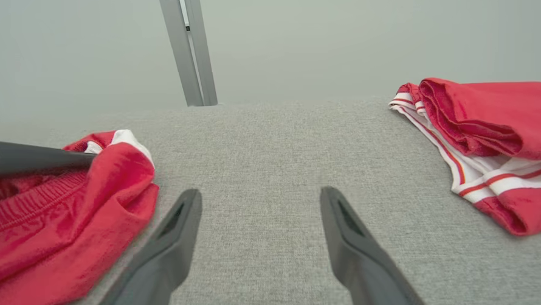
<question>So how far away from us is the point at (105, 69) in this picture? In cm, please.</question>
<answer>67.9</answer>
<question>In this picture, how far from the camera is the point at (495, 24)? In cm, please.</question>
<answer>61.9</answer>
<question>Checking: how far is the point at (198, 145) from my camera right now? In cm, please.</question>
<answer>29.5</answer>
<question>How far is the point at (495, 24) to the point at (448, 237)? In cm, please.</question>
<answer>62.0</answer>
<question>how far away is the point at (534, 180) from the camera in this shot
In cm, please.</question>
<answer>20.5</answer>
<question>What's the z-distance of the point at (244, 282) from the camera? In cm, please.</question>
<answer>16.7</answer>
